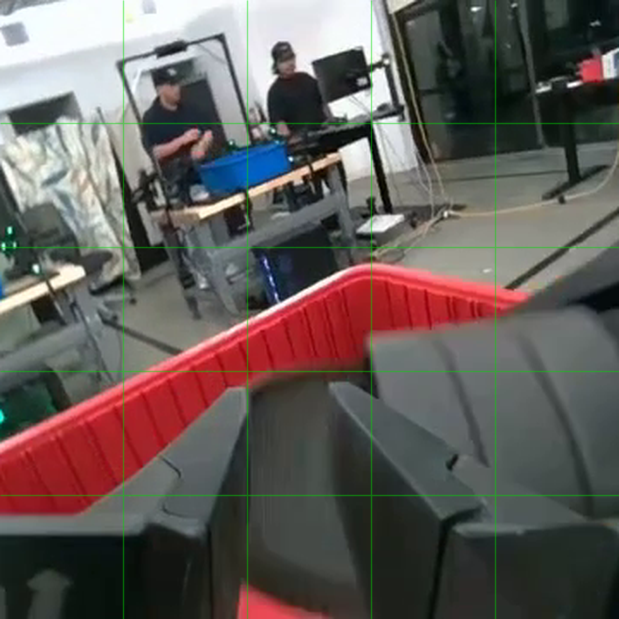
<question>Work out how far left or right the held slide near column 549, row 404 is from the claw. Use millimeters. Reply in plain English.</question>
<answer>Best guess: 76 mm to the right.</answer>
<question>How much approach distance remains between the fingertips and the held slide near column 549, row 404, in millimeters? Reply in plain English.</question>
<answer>42 mm along the approach axis.</answer>
